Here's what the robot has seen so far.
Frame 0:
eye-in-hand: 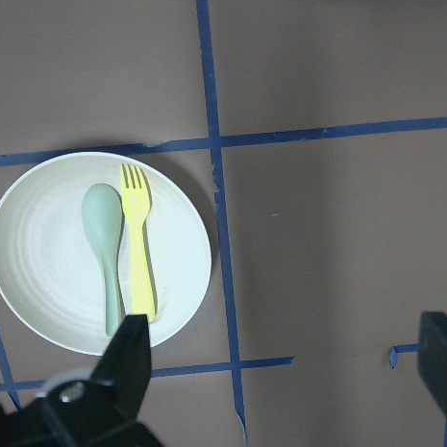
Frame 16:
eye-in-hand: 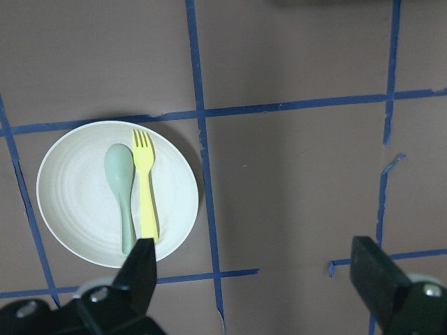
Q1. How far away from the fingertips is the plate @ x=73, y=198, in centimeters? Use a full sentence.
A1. Measured at the fingertips, my distance to the plate @ x=73, y=198 is 35.1 cm.

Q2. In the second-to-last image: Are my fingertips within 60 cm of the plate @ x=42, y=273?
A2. yes

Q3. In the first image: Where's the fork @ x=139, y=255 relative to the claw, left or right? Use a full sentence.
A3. Measured against the claw, the fork @ x=139, y=255 lies left.

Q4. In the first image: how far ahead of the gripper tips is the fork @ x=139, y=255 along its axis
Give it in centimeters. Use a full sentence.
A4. The forward offset of the fork @ x=139, y=255 from the gripper's fingertips along the approach axis is 25.6 cm.

